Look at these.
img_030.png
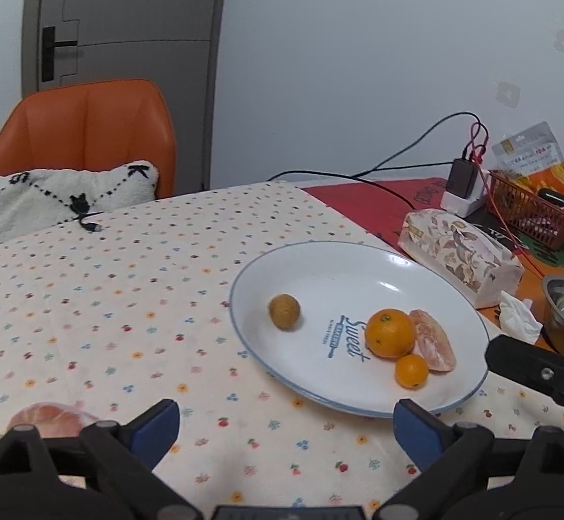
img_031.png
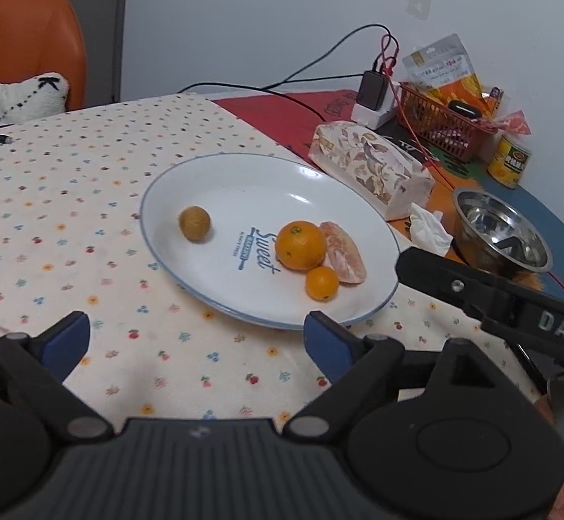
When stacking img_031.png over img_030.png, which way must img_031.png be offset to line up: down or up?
Down.
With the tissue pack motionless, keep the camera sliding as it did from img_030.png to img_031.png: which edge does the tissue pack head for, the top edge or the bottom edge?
The top edge.
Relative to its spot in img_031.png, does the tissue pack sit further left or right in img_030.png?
Right.
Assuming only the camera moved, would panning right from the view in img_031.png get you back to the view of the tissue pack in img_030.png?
No.
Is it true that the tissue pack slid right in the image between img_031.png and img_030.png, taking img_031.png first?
Yes.
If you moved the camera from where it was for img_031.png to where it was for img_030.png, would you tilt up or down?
Up.
